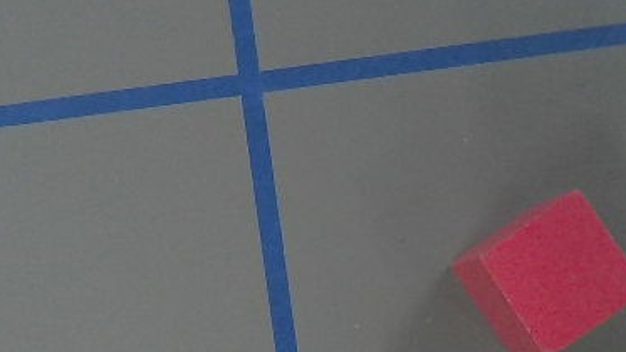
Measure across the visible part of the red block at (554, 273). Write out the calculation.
Physical size ≈ 6.2 cm
Opposite edges: (488, 318), (612, 235)
Size in the image = sqrt((612 - 488)^2 + (318 - 235)^2) = 149 px
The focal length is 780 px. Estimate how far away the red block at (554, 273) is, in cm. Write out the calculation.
Distance = focal length * physical size / size in the image = 780 * 6.2 / 149 = 32.5 cm
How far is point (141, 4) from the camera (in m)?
0.358
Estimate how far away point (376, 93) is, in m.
0.359
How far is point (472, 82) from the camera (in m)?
0.359
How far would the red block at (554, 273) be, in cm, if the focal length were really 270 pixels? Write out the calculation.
Distance = focal length * physical size / size in the image = 270 * 6.2 / 149 = 11.2 cm
